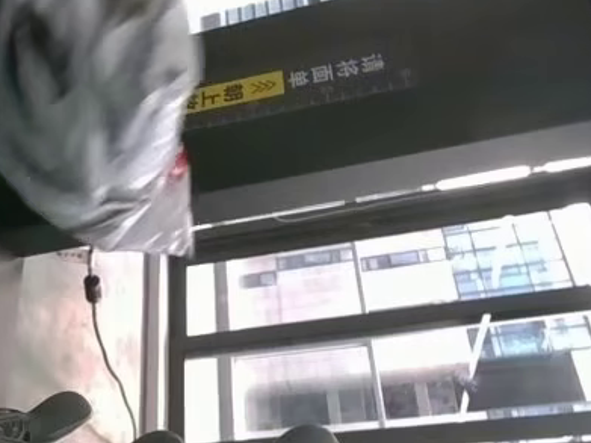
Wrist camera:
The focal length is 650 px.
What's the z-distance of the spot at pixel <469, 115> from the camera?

39.8 centimetres

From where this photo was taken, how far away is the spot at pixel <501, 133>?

38.9 centimetres

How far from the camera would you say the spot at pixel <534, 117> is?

39.0 centimetres

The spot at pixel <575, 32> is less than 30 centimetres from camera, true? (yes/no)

No

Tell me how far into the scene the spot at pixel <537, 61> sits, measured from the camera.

40.5 centimetres

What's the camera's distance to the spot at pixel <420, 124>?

40.0 centimetres

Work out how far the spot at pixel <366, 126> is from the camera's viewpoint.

40.6 centimetres

